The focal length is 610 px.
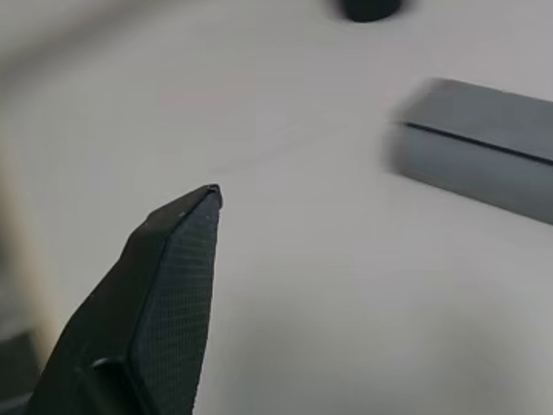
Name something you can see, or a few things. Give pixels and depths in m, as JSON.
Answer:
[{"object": "case", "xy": [521, 128], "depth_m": 0.239}]

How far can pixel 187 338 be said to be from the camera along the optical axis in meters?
0.107

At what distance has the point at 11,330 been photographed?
1320mm

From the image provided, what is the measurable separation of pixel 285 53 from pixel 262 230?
167 mm

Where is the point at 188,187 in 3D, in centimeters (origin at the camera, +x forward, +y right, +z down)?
(30.5, -4.2, -1.0)

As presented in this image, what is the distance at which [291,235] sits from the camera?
268 millimetres

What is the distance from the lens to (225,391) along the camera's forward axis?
21.6cm

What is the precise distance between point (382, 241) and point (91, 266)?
0.126m

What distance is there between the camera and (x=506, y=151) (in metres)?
0.232

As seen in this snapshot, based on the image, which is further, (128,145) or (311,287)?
(128,145)

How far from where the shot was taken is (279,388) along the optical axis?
0.697 feet

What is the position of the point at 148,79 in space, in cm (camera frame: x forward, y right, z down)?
(40.2, -8.2, -8.4)

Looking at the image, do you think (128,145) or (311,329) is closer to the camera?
(311,329)

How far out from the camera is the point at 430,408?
19.7cm

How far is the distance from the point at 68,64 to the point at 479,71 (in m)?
0.284

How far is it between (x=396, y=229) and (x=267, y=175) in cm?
7.5

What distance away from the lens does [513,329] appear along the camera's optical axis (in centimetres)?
21.3

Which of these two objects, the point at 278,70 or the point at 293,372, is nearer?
the point at 293,372
